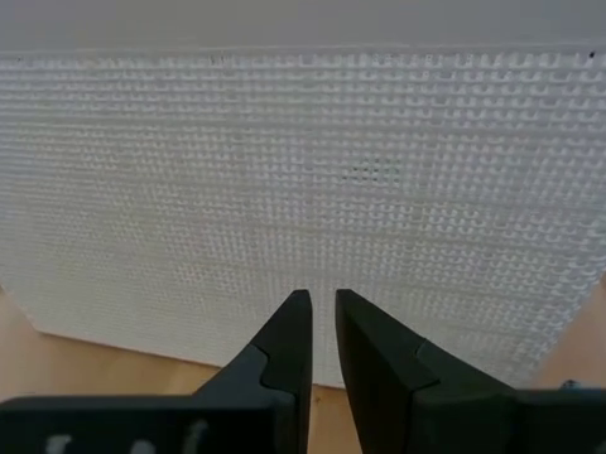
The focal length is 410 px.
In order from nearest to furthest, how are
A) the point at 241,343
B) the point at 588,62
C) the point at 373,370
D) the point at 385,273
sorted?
the point at 373,370
the point at 588,62
the point at 385,273
the point at 241,343

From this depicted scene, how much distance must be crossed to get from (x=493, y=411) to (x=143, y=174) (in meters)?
0.17

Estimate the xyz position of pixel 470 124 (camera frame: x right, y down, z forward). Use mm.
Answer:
(54, -33, 135)

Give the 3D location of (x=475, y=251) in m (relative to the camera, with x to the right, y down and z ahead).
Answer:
(0.067, 0.010, 0.163)

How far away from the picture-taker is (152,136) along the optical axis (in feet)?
0.53

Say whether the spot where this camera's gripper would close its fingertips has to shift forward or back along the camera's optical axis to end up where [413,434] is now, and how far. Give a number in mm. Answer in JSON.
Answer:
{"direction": "back", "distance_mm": 51}

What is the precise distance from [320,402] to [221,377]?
19.7 centimetres

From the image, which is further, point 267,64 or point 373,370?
point 267,64

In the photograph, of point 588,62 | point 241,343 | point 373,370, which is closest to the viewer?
point 373,370

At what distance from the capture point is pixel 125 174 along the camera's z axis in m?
0.18

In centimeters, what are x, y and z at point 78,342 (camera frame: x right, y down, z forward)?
(-15.9, 8.2, 27.9)

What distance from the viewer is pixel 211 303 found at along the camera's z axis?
0.713ft

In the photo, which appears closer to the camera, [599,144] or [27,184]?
[599,144]

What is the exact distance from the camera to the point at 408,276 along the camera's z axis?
0.582 ft

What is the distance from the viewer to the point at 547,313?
0.566ft

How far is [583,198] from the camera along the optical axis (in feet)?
0.47

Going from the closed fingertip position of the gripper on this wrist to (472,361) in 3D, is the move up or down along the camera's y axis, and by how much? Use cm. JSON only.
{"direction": "down", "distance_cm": 4.4}

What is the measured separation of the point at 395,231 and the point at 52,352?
0.829 ft

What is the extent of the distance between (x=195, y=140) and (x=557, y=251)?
0.469 feet

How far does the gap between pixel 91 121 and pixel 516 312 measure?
0.636 ft

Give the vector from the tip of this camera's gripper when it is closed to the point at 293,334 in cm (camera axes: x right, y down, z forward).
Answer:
(-0.6, 0.0, -3.2)

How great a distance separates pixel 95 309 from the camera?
0.25 m

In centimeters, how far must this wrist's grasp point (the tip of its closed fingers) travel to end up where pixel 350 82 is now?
7.2

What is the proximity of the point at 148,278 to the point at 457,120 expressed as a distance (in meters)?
0.17

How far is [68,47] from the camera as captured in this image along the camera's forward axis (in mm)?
145

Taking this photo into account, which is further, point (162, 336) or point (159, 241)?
point (162, 336)

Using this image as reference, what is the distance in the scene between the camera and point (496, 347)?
0.622 feet
